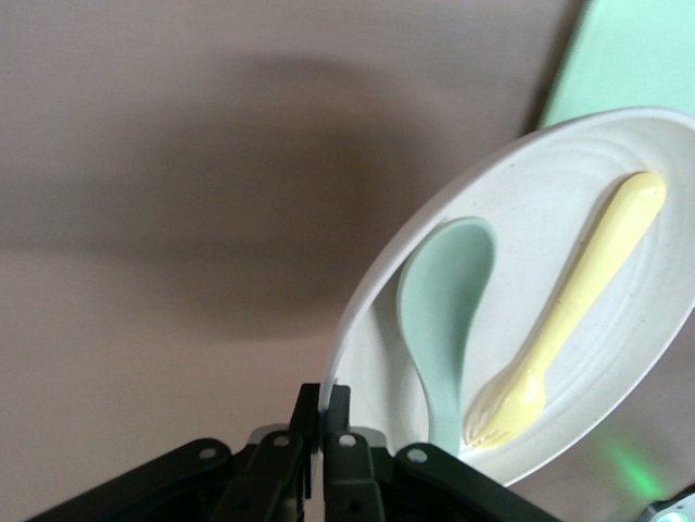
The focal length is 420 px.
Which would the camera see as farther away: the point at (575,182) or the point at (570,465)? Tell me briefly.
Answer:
The point at (570,465), I'd say.
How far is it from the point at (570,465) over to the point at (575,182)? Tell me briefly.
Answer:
Somewhere around 56.1 cm.
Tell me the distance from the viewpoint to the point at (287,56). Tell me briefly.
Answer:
Looks like 23.4 cm.
